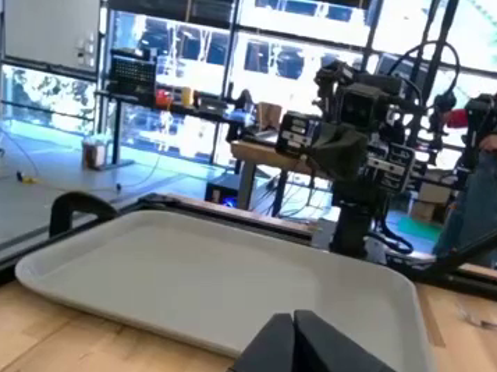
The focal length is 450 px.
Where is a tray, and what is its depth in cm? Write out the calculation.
Pixel: (166, 270)
Opposite edges: (53, 245), (428, 342)
Span in the image = sqrt((428 - 53)**2 + (342 - 245)**2) = 387 px
True span ~ 45.7 cm
Distance = focal length * true span / span in the image = 450 * 45.7 / 387 = 53.1 cm
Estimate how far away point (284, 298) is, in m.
0.578
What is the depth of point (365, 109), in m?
0.573
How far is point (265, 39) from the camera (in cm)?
390.9
